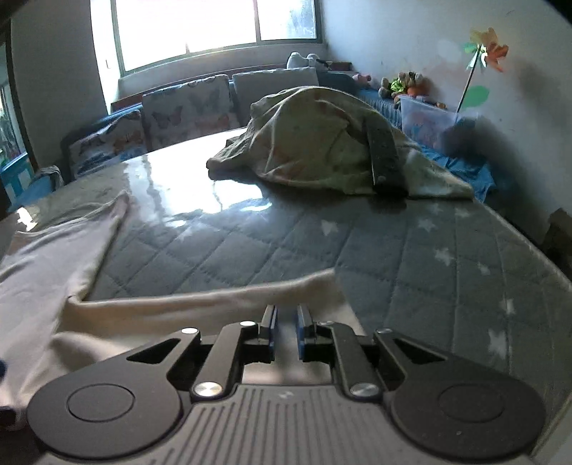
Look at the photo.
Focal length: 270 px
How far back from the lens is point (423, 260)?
21.0 cm
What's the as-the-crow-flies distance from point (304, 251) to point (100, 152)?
182.2 cm
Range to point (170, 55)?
193.5 cm
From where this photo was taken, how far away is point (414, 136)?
129.4 cm
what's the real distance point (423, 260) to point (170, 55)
287.5 cm
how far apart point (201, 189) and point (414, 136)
139.3 cm
